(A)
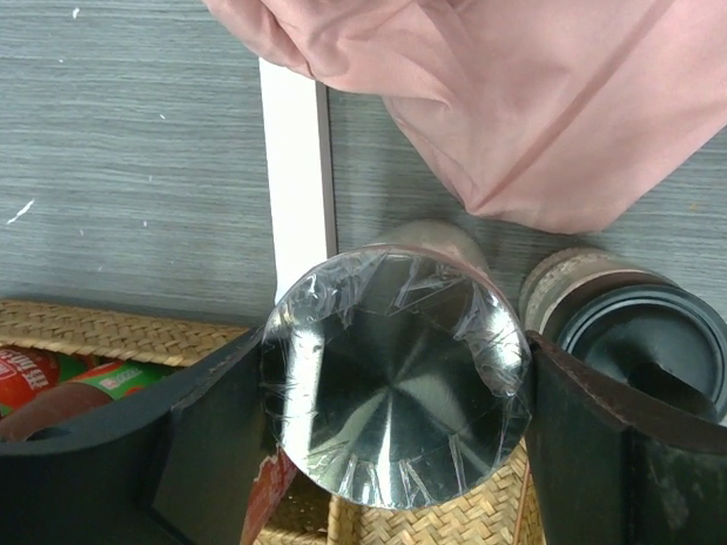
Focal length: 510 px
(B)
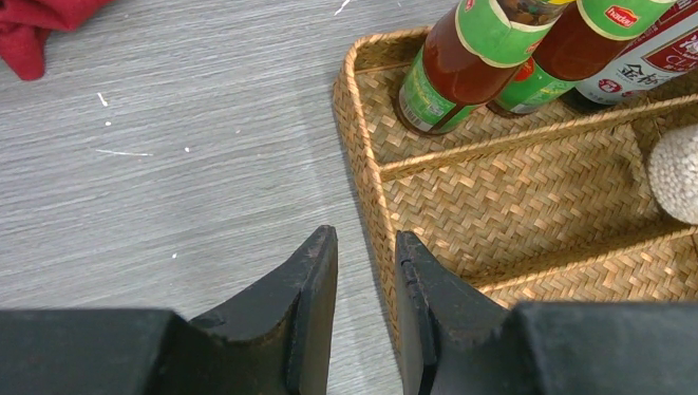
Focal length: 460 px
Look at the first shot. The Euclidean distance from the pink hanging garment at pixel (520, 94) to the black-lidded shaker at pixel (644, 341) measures 5.1 inches.
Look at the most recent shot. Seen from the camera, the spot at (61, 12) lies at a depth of 11.4 inches.
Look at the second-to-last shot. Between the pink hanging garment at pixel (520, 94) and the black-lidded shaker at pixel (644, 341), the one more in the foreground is the black-lidded shaker.
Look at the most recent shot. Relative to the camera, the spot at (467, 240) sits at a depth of 13.0 inches.
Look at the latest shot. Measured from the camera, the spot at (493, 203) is 13.2 inches away.
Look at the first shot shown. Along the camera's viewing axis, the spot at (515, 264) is 10.6 inches out.
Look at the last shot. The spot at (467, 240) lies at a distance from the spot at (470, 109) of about 4.2 inches.
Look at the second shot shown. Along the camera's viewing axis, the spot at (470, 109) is 10.4 inches out.
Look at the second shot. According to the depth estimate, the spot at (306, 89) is 13.1 inches from the camera.
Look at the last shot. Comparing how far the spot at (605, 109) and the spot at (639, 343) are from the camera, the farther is the spot at (605, 109).
